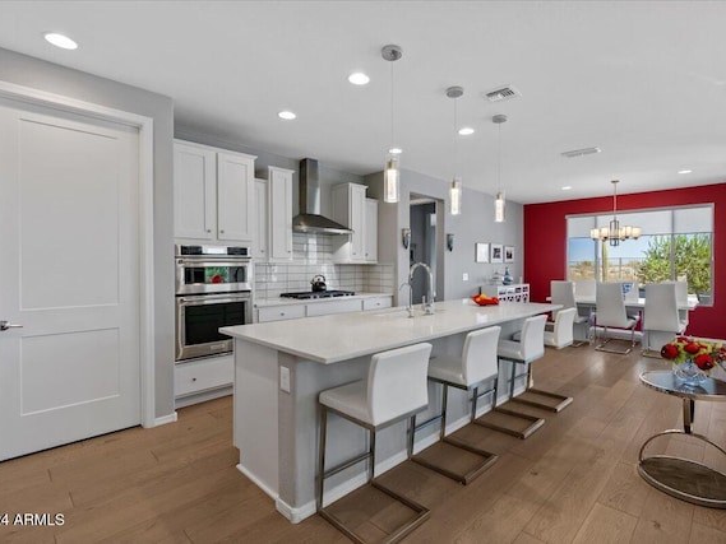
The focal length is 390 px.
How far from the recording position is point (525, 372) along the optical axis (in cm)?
383

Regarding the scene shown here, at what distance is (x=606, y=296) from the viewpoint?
5.64 meters

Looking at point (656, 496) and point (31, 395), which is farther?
point (31, 395)

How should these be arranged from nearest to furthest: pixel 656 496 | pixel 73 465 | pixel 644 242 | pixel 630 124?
pixel 656 496 → pixel 73 465 → pixel 630 124 → pixel 644 242

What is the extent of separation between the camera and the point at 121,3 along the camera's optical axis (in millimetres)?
2066

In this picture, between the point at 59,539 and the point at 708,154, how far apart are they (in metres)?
6.62

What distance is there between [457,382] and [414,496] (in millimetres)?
692

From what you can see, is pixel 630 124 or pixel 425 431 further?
pixel 630 124

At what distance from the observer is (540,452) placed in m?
2.59

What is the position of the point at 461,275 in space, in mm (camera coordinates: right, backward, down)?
(1732, -6700, 67)

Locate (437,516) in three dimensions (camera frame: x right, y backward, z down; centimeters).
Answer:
(38, -196, 125)

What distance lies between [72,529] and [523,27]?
3511mm

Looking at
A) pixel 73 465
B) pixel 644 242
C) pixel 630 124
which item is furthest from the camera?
pixel 644 242

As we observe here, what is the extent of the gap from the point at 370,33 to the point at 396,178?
852 millimetres

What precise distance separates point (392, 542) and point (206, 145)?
3.64m

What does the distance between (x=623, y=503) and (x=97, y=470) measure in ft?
10.1

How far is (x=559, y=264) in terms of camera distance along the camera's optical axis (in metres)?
7.83

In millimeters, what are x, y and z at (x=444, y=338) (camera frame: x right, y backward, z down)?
(648, -3016, 522)

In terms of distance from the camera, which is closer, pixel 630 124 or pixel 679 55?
pixel 679 55

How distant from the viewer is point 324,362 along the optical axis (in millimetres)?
1724

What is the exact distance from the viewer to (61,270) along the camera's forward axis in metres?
2.78

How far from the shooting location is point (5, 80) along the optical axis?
252 cm

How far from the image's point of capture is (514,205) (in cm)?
818
